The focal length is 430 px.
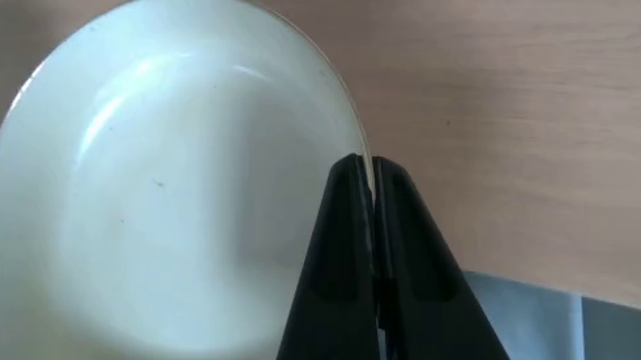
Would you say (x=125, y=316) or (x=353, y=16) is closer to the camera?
(x=125, y=316)

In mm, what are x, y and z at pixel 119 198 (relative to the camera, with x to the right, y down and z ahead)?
(-80, 8, 173)

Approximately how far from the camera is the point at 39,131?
0.553ft

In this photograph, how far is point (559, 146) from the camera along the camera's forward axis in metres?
0.18

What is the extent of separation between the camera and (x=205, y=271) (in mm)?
161

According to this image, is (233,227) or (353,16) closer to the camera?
(233,227)

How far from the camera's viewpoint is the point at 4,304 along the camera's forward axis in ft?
0.50

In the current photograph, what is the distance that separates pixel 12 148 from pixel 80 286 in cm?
5.8

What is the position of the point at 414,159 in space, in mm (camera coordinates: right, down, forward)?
(45, -10, 202)

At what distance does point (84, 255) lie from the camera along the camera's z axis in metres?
0.17

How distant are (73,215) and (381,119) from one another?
142 millimetres

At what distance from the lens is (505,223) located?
18.3 cm

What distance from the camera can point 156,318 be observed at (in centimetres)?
16.2

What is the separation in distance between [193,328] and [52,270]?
6.0cm

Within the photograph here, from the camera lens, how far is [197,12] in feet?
0.50

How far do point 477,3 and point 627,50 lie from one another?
70 millimetres

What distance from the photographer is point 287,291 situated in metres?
0.15

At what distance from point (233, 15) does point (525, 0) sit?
0.466 feet

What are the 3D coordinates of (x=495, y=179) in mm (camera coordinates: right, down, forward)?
(79, 0, 188)

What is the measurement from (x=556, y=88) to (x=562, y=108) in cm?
1.0

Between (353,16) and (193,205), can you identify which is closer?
(193,205)
